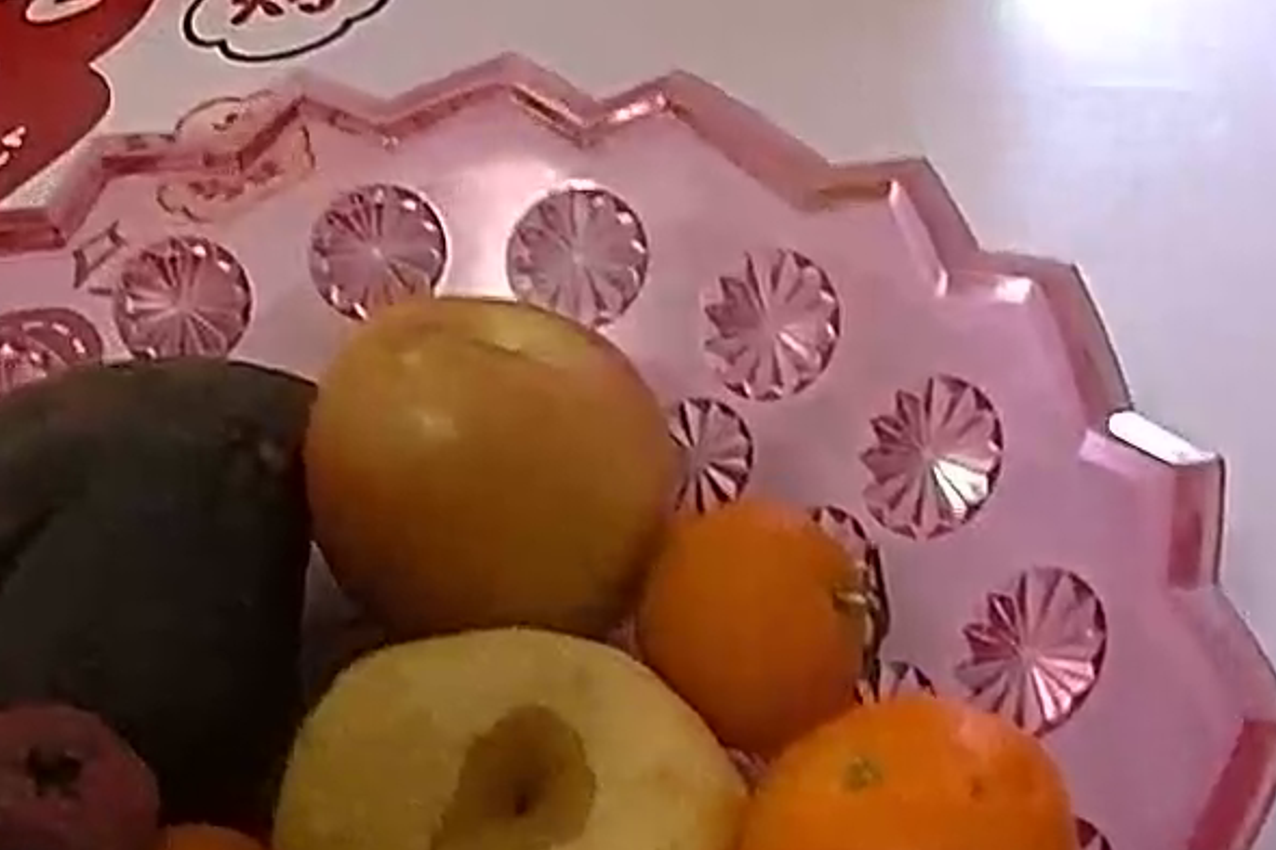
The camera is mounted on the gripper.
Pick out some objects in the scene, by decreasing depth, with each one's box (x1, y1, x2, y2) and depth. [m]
1. brown apple: [305, 296, 679, 636]; 0.205 m
2. orange tangerine: [634, 500, 876, 757]; 0.201 m

